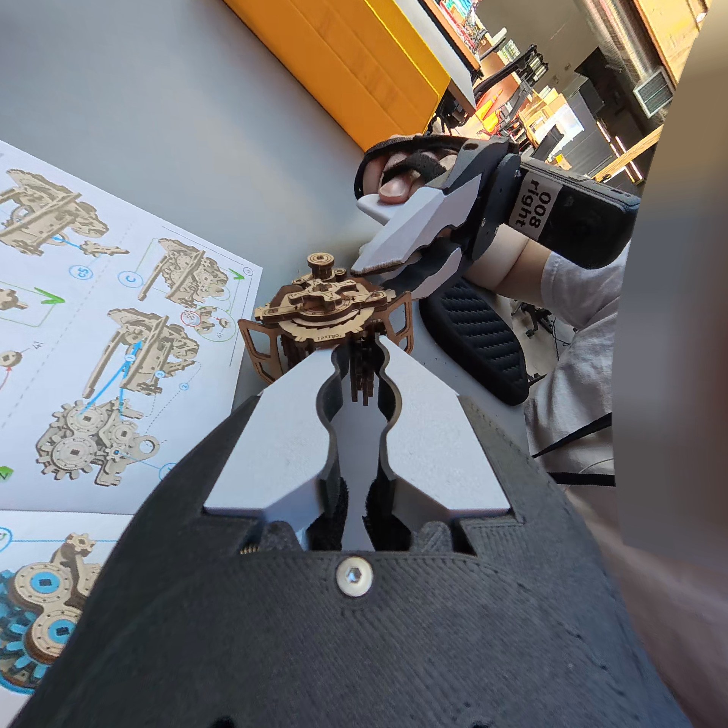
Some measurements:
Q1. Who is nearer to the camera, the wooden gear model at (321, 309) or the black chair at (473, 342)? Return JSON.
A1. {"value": "wooden gear model"}

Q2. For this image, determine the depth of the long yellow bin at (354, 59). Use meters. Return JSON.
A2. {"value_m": 0.34}

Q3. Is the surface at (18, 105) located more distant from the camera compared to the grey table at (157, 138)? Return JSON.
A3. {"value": false}

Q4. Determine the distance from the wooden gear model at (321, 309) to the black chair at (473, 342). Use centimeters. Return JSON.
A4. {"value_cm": 24}

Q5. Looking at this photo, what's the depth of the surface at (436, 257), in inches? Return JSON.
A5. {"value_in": 8}

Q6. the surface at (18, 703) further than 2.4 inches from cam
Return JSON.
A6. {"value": true}

